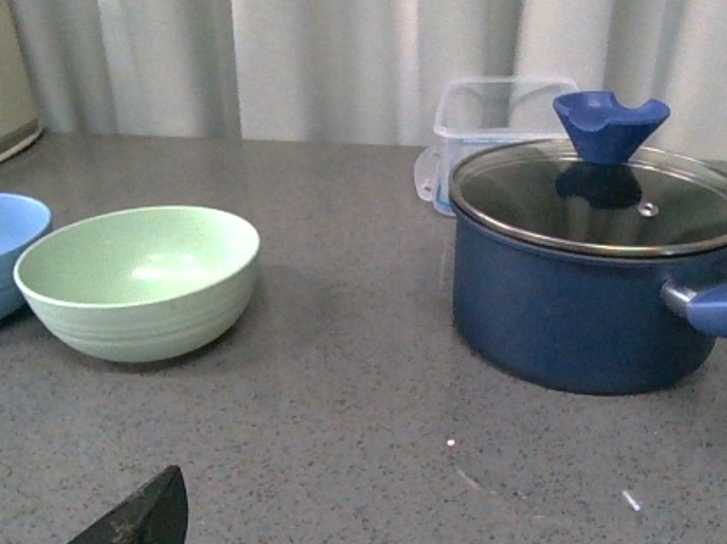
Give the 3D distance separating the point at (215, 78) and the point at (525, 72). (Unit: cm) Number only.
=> 35.3
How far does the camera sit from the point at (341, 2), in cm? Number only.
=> 75.4
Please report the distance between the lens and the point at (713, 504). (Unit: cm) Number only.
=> 29.8
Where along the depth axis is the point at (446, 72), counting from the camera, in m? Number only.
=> 0.743
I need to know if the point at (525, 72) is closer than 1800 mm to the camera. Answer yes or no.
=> yes
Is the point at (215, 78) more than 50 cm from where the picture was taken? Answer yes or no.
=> yes
